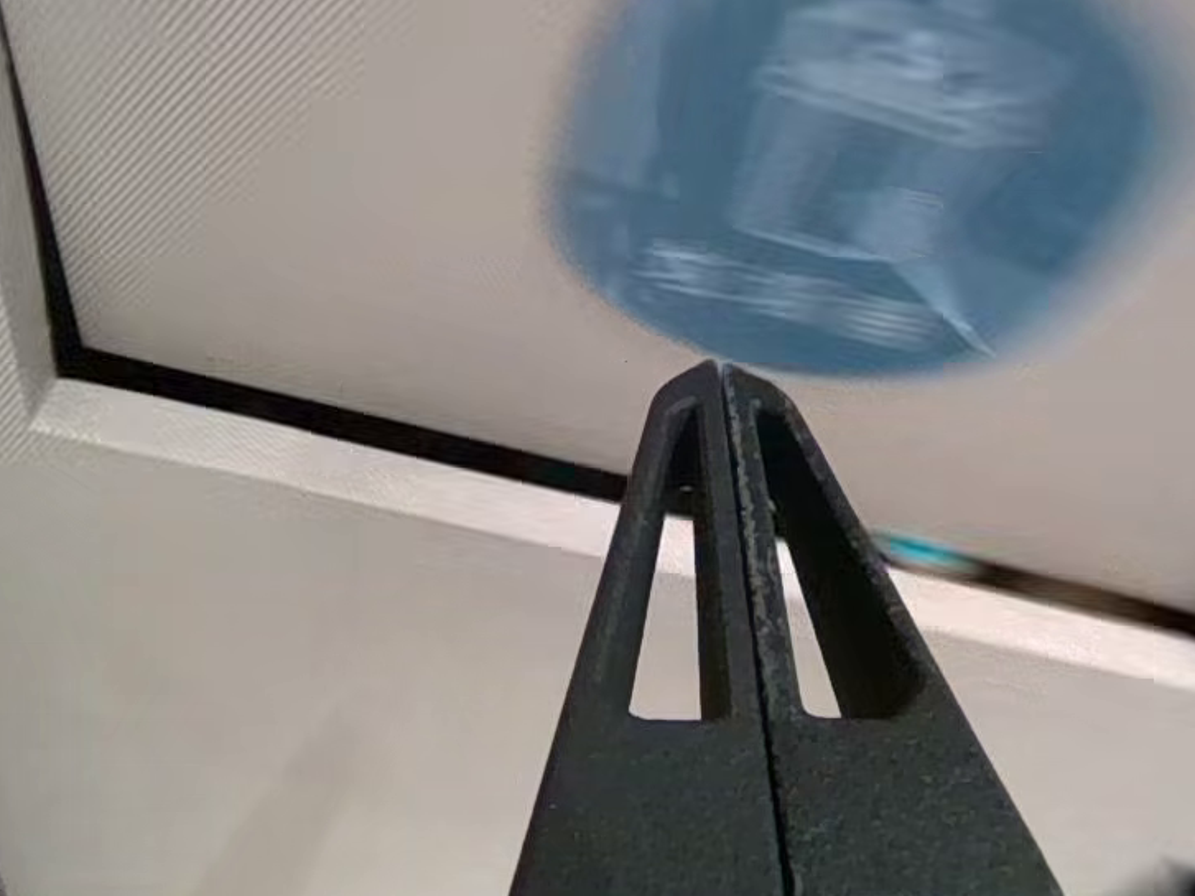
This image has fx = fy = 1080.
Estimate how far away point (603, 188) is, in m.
0.179
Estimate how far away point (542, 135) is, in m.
0.171
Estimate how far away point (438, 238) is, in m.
0.189
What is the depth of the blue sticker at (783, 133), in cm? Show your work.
Physical size ≈ 9.3 cm
Edge pixels: (571, 108), (1140, 175)
Apparent size = √((1140 - 571)² + (175 - 108)²) = 573 px
Distance = focal length · physical size / apparent size = 1080 · 9.3 / 573 = 17.5 cm
